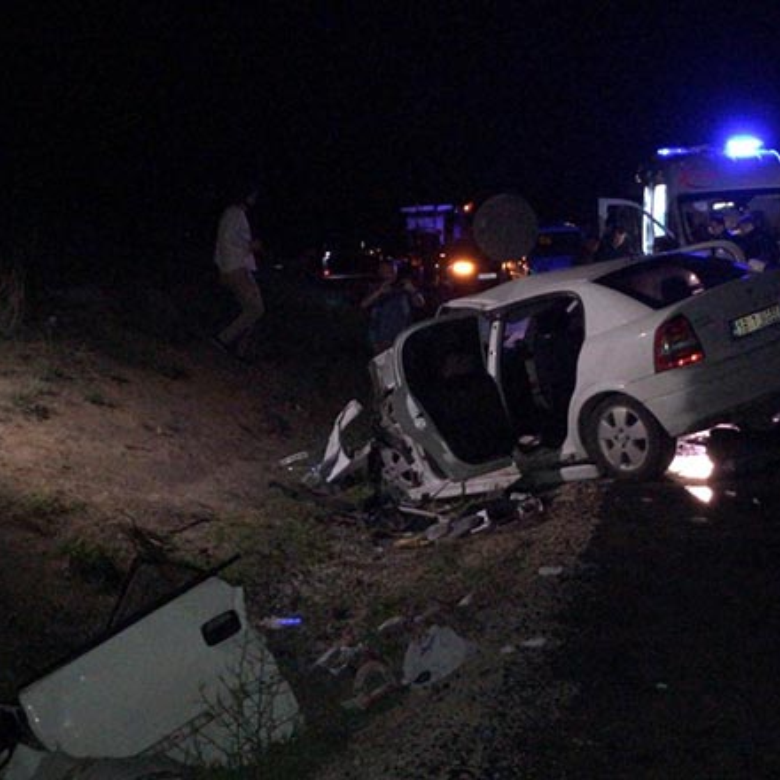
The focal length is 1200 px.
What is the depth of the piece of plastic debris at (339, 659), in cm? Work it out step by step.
Endpoints: (321, 668), (361, 645)
True span ≈ 24.0 cm
Span in pixels = √((361 - 321)² + (668 - 645)²) = 46 px
Depth = focal length × true span / span in pixels = 1200 × 24.0 / 46 = 626.1 cm
